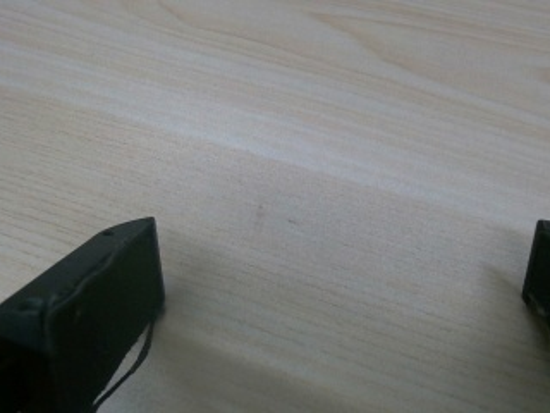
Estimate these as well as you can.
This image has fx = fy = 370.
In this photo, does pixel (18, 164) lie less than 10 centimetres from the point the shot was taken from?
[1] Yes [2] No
2
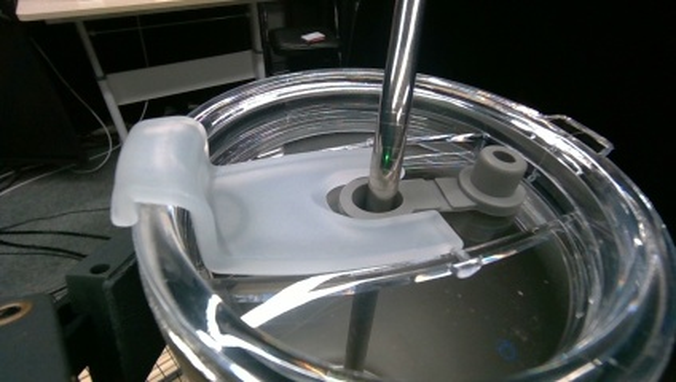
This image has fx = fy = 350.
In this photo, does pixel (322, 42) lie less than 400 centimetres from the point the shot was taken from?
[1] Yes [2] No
1
